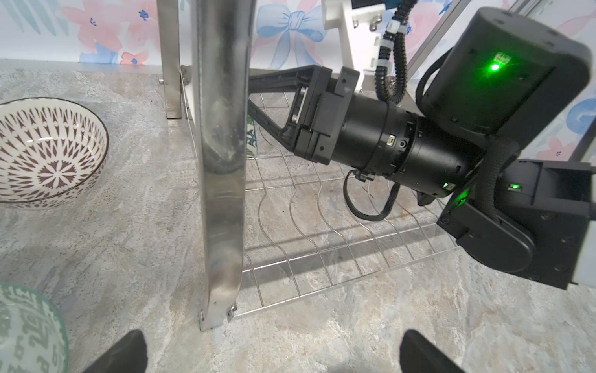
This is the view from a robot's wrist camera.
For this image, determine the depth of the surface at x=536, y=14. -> About 61.7 centimeters.
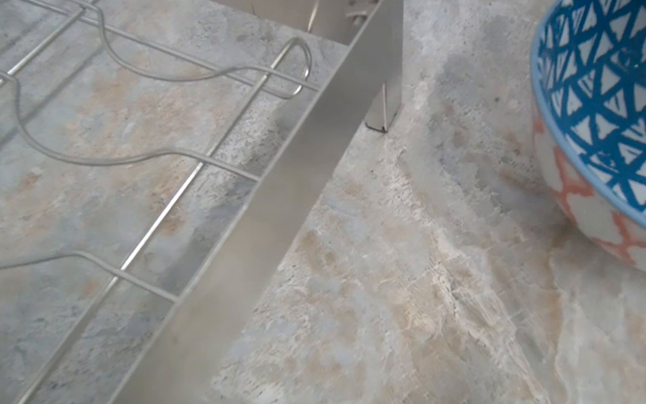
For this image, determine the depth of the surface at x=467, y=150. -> About 17.7 centimeters.
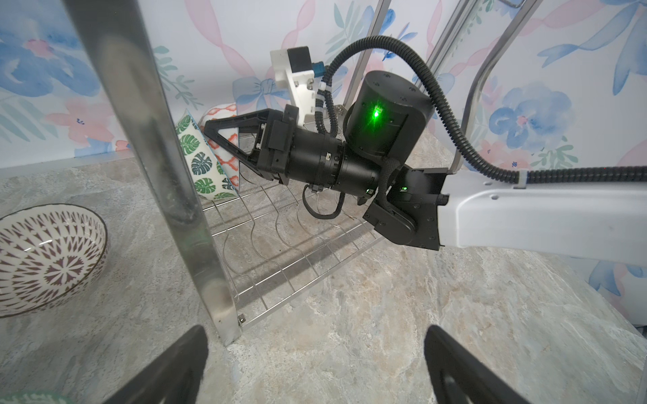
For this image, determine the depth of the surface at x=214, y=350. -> About 26.6 centimeters.
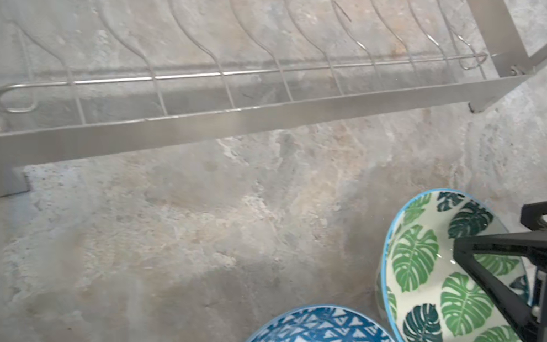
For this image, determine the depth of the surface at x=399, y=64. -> About 34.5 centimeters.
